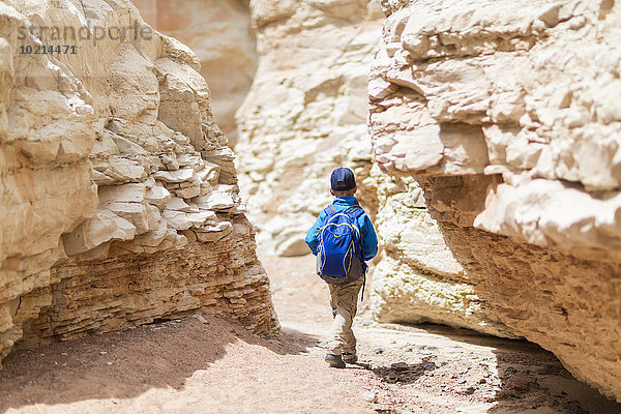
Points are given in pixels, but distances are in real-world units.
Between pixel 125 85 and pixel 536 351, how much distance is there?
15.1 feet

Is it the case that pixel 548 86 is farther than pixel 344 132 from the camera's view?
No

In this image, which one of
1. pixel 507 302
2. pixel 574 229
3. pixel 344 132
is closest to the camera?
pixel 574 229

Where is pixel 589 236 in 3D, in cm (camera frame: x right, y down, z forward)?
(123, 13, 260)

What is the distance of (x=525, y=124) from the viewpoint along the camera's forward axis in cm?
310

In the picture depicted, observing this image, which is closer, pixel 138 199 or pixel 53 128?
pixel 53 128

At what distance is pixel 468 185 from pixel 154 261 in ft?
8.41

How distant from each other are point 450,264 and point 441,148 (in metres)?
2.86

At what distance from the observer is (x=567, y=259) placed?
3391 millimetres

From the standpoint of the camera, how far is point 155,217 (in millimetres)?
4605

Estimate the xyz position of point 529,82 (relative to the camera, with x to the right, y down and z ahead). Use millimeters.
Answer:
(1154, -658, 3104)

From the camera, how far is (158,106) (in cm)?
540

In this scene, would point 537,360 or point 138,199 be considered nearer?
point 138,199

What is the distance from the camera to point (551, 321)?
398 centimetres

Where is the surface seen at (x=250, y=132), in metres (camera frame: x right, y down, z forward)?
(-1.46, -1.82, 14.46)

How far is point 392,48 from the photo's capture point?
3967 mm

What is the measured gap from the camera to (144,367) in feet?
13.1

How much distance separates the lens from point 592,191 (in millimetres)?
2689

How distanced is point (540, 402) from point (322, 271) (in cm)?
198

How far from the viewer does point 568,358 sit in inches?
162

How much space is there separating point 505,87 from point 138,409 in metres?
2.78

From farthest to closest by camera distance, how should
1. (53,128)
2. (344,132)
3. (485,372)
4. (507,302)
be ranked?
(344,132) > (485,372) > (507,302) > (53,128)

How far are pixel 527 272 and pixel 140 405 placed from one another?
262 centimetres
